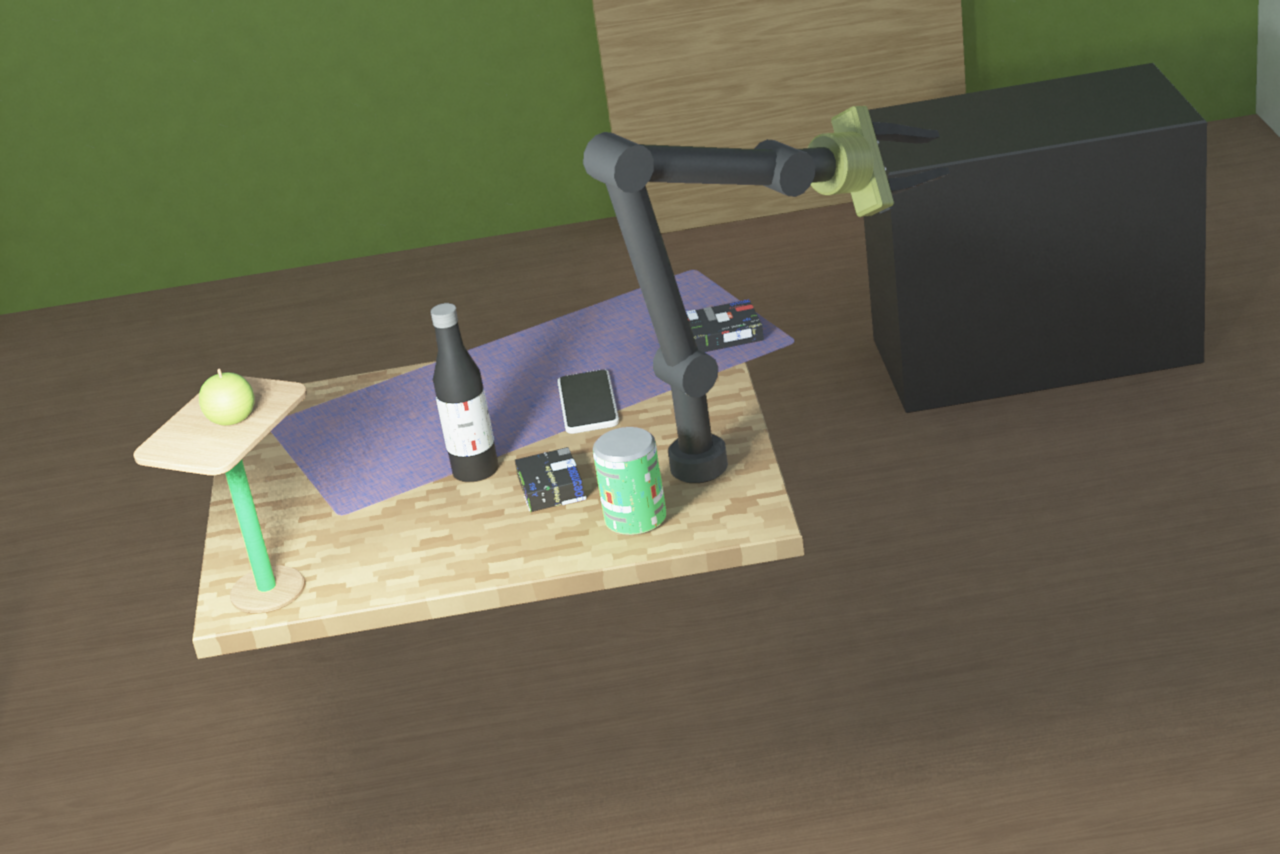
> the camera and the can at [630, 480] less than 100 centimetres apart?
nope
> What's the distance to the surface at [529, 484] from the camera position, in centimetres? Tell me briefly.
It's about 254 centimetres away.
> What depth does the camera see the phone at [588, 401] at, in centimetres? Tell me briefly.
It's roughly 273 centimetres from the lens.
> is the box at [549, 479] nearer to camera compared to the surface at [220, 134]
yep
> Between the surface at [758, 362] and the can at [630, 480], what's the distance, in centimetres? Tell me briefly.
Roughly 226 centimetres.
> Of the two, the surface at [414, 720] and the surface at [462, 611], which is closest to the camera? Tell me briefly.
That's the surface at [462, 611].
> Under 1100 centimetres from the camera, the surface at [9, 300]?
yep
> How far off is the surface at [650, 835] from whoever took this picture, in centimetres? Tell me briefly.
The camera is 338 centimetres from the surface at [650, 835].
